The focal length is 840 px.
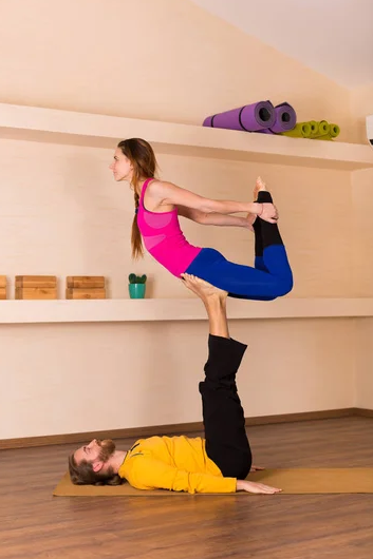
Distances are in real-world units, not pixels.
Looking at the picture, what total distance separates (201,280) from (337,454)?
1440 mm

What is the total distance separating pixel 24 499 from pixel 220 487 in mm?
845

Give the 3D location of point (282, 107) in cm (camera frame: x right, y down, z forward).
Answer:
(63, -114, 555)

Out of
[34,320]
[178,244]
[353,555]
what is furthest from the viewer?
[34,320]

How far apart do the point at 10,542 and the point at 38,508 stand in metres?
0.49

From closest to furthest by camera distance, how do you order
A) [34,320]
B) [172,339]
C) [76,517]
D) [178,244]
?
[76,517], [178,244], [34,320], [172,339]

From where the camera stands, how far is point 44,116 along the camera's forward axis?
4814 millimetres

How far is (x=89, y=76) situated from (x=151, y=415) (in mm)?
2242

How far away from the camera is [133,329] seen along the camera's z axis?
5529mm

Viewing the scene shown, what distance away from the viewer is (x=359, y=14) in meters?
5.58

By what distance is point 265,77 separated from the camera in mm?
6147

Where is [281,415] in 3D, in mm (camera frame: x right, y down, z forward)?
(689, 984, 6128)

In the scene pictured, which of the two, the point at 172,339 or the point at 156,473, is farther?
the point at 172,339

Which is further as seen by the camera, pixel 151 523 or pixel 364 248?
pixel 364 248

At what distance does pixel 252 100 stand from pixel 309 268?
1310mm

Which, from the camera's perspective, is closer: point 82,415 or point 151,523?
point 151,523

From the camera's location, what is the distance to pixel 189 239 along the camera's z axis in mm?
5747

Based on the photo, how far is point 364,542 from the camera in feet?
9.63

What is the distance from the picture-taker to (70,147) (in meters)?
5.31

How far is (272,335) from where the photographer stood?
6.14m

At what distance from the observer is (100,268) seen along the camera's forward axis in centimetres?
539

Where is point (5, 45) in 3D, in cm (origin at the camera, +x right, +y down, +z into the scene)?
(-110, -142, 511)

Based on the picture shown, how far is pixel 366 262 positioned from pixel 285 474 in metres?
2.70
